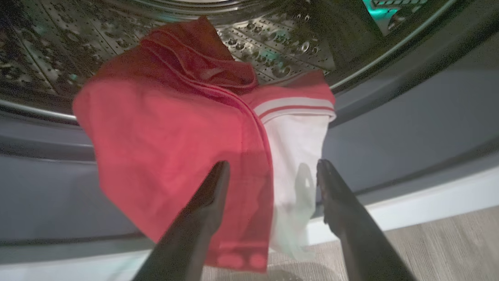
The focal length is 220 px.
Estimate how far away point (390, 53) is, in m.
0.15
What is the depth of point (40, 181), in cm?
12.2
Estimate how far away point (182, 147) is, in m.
0.14
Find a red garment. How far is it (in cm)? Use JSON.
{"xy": [168, 99], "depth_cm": 14.0}
